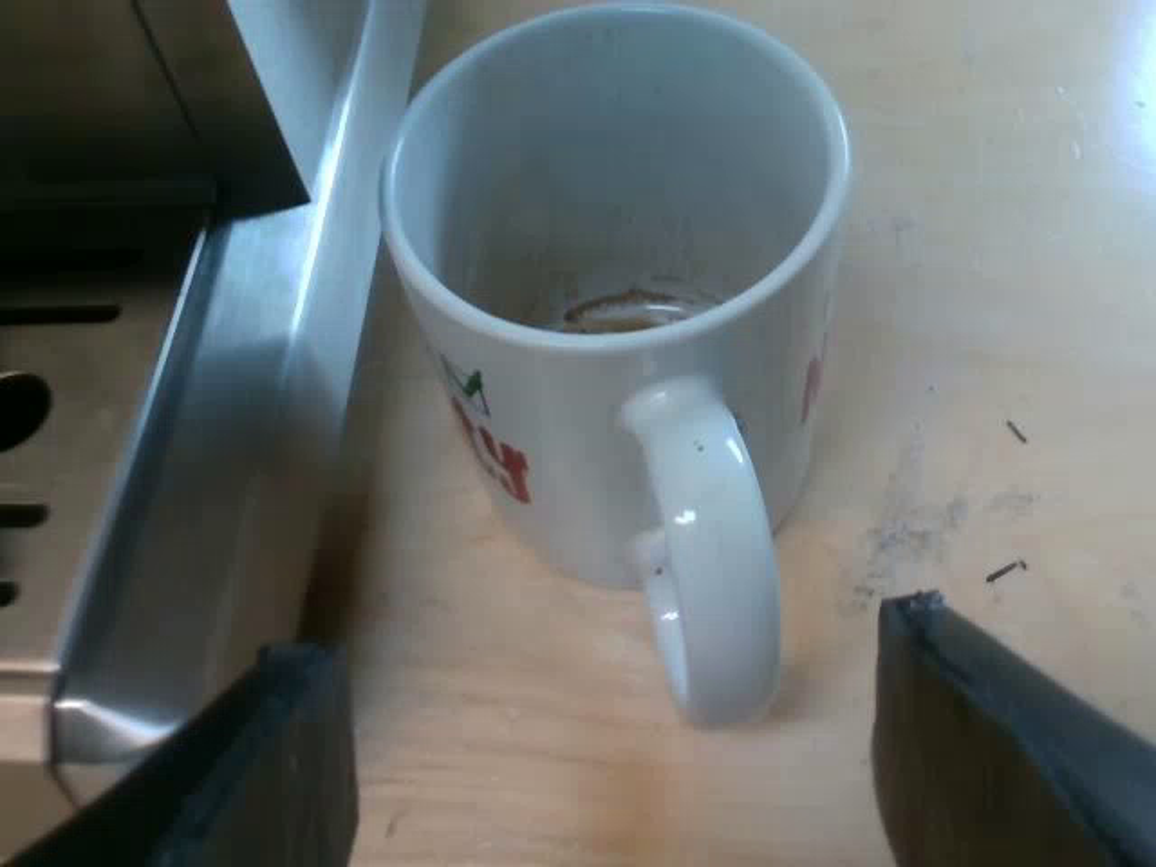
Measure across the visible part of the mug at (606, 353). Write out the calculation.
True size ~ 7.9 cm
Edges: (423, 329), (819, 382)
Size in the image = sqrt((819 - 423)**2 + (382 - 329)**2) = 400 px
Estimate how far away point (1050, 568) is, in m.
0.250
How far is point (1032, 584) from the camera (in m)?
0.248
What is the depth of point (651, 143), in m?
0.237
